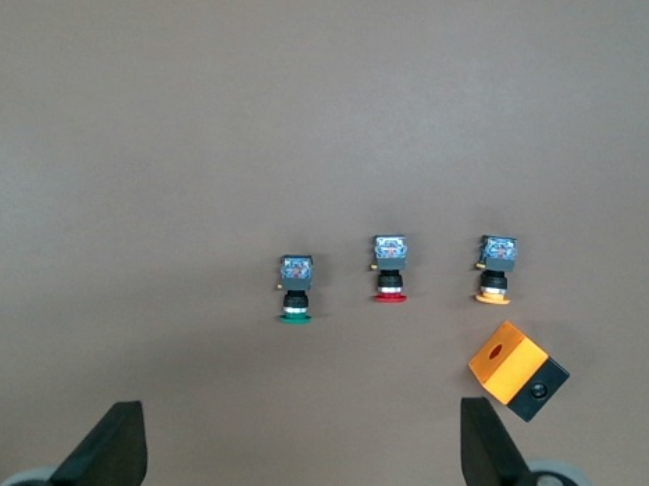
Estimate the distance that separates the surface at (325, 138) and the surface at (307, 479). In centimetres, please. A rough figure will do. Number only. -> 42
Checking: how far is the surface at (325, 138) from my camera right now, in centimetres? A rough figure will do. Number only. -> 63
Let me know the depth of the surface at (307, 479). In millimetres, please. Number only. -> 679
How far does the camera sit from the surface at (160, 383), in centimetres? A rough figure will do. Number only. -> 67
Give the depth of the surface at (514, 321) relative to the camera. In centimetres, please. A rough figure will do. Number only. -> 65
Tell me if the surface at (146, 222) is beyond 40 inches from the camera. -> No
